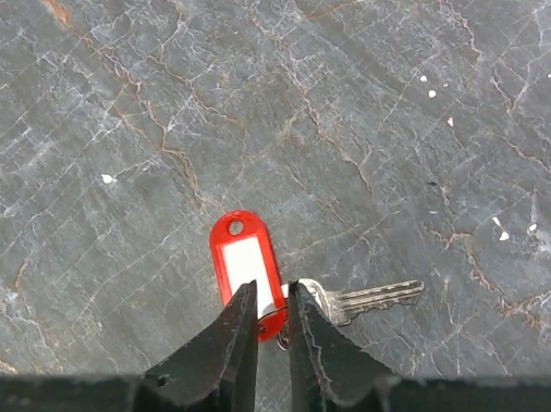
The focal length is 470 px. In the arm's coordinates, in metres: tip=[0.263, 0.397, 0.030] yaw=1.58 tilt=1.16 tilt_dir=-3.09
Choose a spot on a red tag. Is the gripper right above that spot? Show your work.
Red tag: at (243, 254)
Going straight down, the gripper lands at: (276, 298)
Error right in the image ≈ -0.012 m
Error up in the image ≈ 0.016 m
Image right, in the arm's axes = (cos(yaw), sin(yaw)) = (cos(1.58), sin(1.58)) = (-0.009, 1.000)
Image up, in the arm's axes = (-sin(yaw), cos(yaw)) = (-1.000, -0.009)
Move = error right × image right + error up × image up = -0.012 × (-0.009, 1.000) + 0.016 × (-1.000, -0.009) = (-0.016, -0.012) m
Target = tip + move = (0.263, 0.397) + (-0.016, -0.012) = (0.247, 0.385) m
Distance to move = √((-0.016)² + (-0.012)²) = 0.02000 m
Lined up (within 0.02 m)? 0.02000 ≥ 0.02, so no
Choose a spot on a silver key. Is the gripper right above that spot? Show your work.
Silver key: at (368, 297)
Going straight down, the gripper lands at: (276, 298)
Error right in the image ≈ 0.032 m
Error up in the image ≈ 0.002 m
Image right, in the arm's axes = (cos(yaw), sin(yaw)) = (cos(1.58), sin(1.58)) = (-0.009, 1.000)
Image up, in the arm's axes = (-sin(yaw), cos(yaw)) = (-1.000, -0.009)
Move = error right × image right + error up × image up = 0.032 × (-0.009, 1.000) + 0.002 × (-1.000, -0.009) = (-0.002, 0.032) m
Target = tip + move = (0.263, 0.397) + (-0.002, 0.032) = (0.261, 0.429) m
Distance to move = √((-0.002)² + 0.032²) = 0.032 m
Lined up (within 0.02 m)? 0.032 ≥ 0.02, so no
